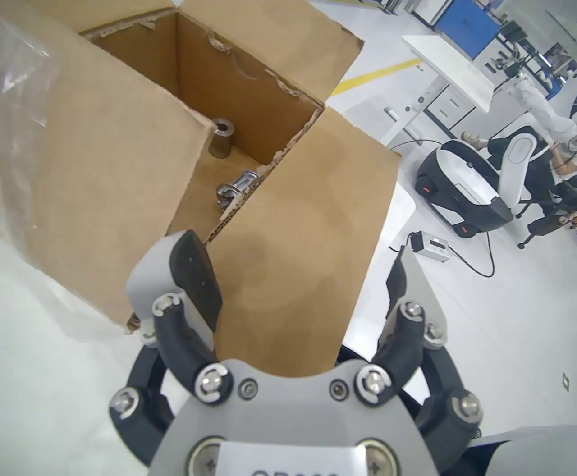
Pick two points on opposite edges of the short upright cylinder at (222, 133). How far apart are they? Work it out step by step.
Real size ≈ 6.2 cm
Endpoints: (217, 158), (225, 119)
Apparent size = √((225 - 217)² + (158 - 119)²) = 40 px
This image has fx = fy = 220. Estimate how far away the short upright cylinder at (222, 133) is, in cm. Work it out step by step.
Distance = focal length × real size / apparent size = 220 × 6.2 / 40 = 34.1 cm
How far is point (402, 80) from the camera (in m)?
2.489
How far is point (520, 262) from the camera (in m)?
1.862
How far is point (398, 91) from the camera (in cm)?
229.5
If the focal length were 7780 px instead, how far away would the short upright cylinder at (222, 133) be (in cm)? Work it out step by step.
Distance = focal length × real size / apparent size = 7780 × 6.2 / 40 = 1205.9 cm
